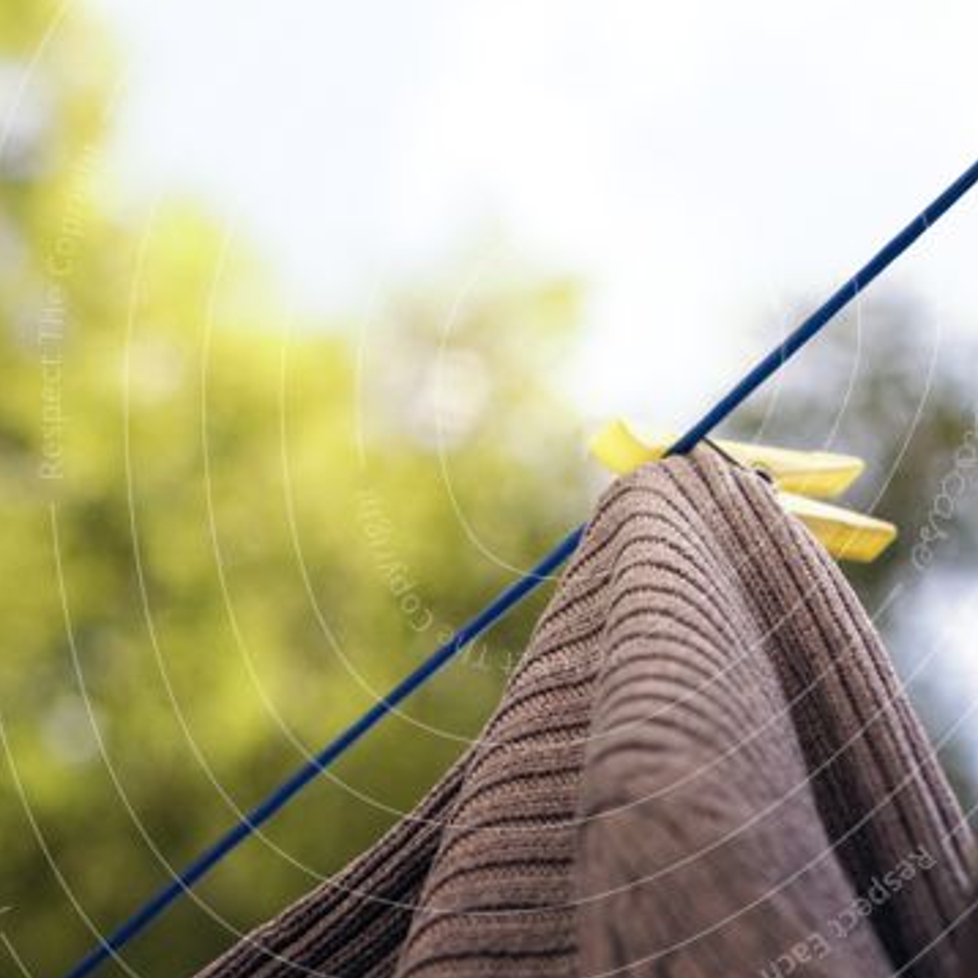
* **range to the blue rope:** 77.5 cm.
* **est. distance the brown knitted sweater located at (580, 938) to the blue rope located at (392, 695):** 14.8 cm.
* **depth reading for the yellow clothespin located at (788, 479):** 84.2 cm.
* **the brown knitted sweater range from camera:** 63.9 cm.
* **est. distance the yellow clothespin located at (788, 479) to the spot at (553, 894):** 20.2 cm.
